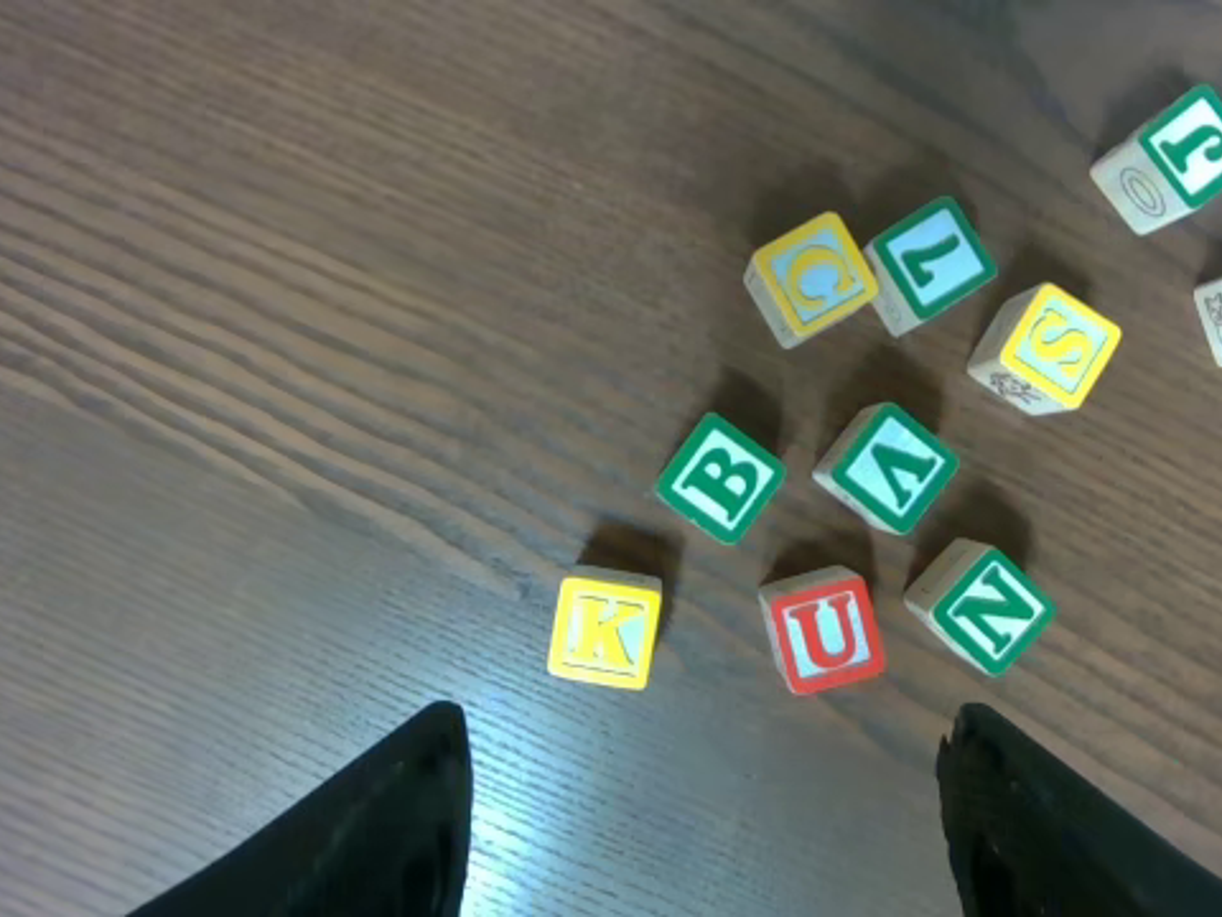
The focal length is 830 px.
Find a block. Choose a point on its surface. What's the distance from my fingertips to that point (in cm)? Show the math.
Where the fingertips would meet: at (693, 752), depth ~ 9.5 cm
Block: at (1185, 156), depth ~ 25.6 cm
Ahead = object depth - fingertip depth = 25.6 - 9.5 = 16.1 cm
Right of the fingertips ~ 15.2 cm
Down from the fingertips ~ -12.8 cm
Straight-line distance = sqrt(ahead**2 + right**2 + down**2) = sqrt(16.1**2 + 15.2**2 + (-12.8)**2) = 25.6 cm
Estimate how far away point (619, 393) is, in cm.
27.7
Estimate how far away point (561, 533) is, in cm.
27.6
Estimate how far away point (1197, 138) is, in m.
0.256
